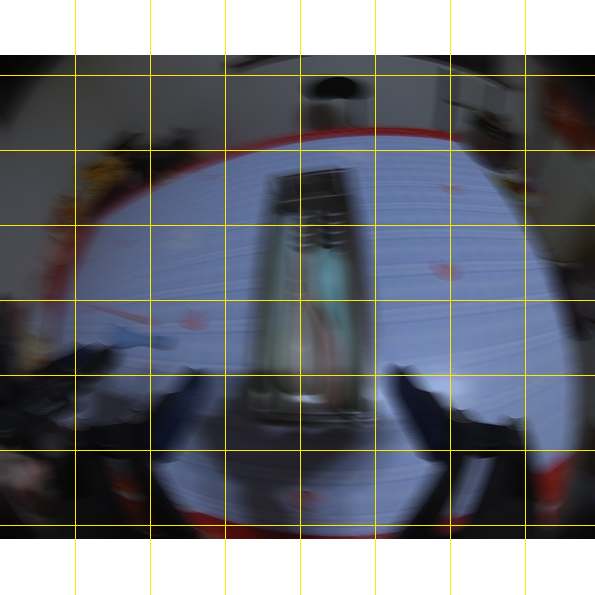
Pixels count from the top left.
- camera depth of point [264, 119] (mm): 886
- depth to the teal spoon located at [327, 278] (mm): 213
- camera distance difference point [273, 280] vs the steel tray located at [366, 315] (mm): 47
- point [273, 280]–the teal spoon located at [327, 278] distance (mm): 52
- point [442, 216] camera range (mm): 242
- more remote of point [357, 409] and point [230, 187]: point [230, 187]
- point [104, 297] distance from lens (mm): 325
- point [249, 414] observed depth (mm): 159
